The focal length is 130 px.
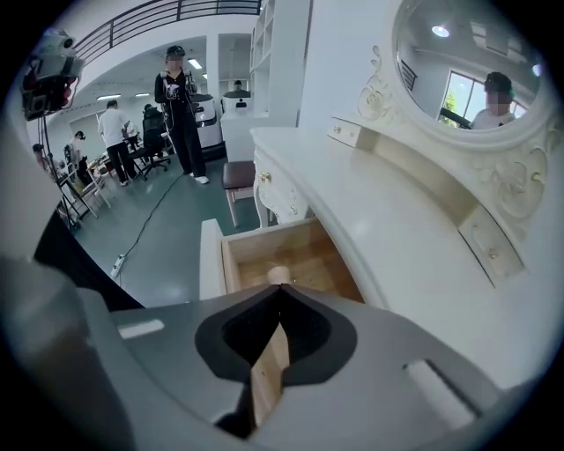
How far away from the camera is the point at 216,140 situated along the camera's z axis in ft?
6.167

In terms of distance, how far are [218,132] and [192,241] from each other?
1859 millimetres

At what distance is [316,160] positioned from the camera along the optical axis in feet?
0.905

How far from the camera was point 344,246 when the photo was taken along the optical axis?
137 mm

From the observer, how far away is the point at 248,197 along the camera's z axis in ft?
4.481

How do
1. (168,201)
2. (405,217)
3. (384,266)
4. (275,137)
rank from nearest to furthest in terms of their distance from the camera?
(384,266), (405,217), (275,137), (168,201)

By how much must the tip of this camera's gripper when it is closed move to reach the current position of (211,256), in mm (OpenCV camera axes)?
(-74, -13, 34)

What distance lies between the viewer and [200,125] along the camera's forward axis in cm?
161.8

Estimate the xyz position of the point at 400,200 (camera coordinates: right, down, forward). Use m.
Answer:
(0.224, -0.042, 0.201)

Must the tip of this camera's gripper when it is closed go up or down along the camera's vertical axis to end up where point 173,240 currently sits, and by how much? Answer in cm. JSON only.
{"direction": "down", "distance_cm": 10.6}

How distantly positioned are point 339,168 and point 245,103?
2.337m

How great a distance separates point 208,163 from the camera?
1.918 m

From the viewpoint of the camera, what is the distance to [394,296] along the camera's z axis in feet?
0.307

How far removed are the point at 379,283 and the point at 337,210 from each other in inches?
3.84

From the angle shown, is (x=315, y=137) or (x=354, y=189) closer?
(x=354, y=189)

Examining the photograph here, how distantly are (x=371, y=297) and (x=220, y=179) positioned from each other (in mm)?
1857

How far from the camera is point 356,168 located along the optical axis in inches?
10.61

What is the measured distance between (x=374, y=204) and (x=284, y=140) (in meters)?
0.334

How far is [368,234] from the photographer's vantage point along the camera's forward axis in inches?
5.55

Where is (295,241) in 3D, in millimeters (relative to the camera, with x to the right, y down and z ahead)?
(26, 37, 250)

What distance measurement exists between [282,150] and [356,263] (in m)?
0.303

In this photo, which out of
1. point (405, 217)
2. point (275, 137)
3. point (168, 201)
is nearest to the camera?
point (405, 217)

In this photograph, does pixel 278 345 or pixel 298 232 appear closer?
pixel 278 345

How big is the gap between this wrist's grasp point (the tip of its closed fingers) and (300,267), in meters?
0.151

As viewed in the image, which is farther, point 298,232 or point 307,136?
point 307,136

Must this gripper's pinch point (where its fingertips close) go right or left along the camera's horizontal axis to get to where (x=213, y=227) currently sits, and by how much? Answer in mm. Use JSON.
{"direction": "left", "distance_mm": 86}

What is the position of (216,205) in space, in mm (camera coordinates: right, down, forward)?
(-671, -172, 1268)
